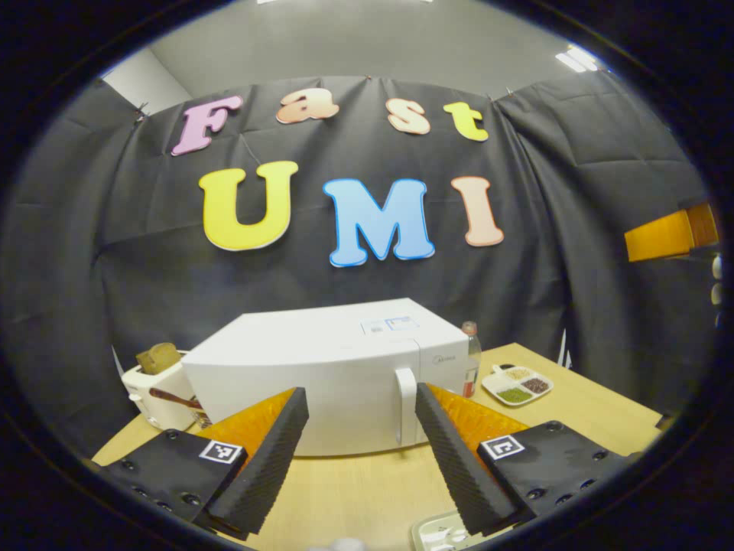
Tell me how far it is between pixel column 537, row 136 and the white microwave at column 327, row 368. 143.7 cm
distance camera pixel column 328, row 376 30.0 cm
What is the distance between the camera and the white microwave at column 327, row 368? 29.9 cm
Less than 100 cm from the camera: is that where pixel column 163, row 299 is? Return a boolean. true
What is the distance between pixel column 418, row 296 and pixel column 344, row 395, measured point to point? 57.7 cm
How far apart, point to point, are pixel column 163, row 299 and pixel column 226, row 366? 61.5 cm
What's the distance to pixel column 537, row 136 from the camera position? 82.3 cm
